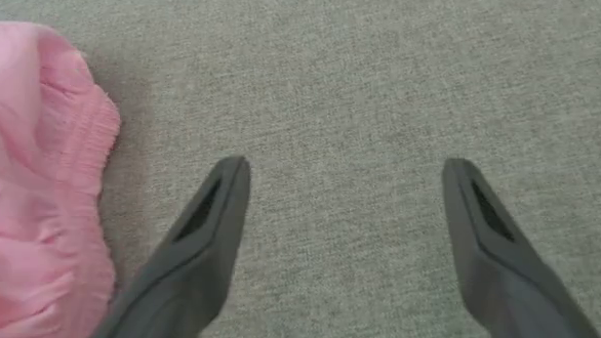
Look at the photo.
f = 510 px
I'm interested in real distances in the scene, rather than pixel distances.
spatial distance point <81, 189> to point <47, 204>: 1.7 centimeters.
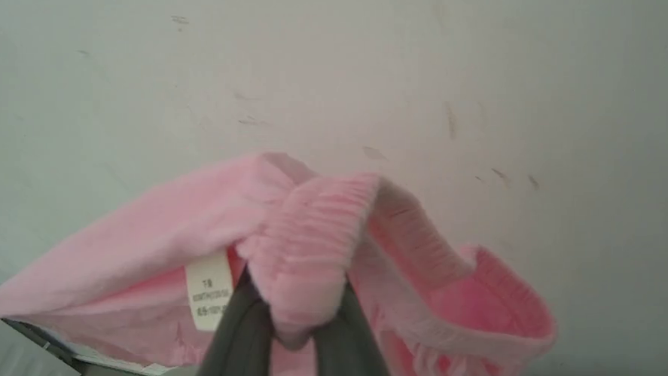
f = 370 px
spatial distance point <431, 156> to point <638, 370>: 31.6 centimeters.
